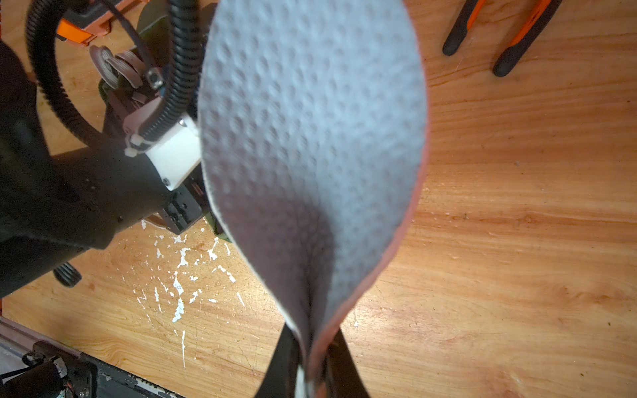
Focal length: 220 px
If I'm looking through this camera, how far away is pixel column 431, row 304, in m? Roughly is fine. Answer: Depth: 0.21m.
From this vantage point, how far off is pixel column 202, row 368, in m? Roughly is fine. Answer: Around 0.31m.
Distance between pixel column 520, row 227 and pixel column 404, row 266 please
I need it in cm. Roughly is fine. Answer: approx 10cm
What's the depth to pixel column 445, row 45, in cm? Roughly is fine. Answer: 20cm from the camera.
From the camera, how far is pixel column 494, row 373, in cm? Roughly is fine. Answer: 20cm or so.
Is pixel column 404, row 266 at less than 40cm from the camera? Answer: yes
